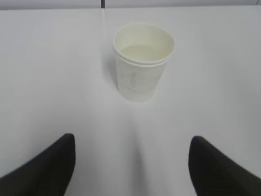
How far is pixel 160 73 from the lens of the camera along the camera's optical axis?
23.7 cm

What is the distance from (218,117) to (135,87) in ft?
0.40

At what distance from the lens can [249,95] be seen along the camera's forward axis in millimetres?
300

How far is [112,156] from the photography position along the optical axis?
0.738ft

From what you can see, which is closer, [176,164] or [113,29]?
[176,164]

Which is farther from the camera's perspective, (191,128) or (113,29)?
(113,29)

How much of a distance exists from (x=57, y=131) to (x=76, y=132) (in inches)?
0.83

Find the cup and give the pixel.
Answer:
(142, 61)

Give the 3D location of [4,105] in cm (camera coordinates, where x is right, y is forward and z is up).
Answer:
(-15.7, 25.2, -1.8)

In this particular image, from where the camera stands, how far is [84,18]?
389 mm

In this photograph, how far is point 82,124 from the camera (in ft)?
0.81

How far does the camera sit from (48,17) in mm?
379

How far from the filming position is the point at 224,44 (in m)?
0.38

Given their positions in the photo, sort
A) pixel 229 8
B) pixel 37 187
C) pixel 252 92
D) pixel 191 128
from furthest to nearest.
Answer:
1. pixel 229 8
2. pixel 252 92
3. pixel 191 128
4. pixel 37 187

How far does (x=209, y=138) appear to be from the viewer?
0.25m

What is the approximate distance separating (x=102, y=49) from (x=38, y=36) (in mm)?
111

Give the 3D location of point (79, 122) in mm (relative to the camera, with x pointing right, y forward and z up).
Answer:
(-63, 247, -39)

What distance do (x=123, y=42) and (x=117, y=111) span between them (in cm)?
8.9
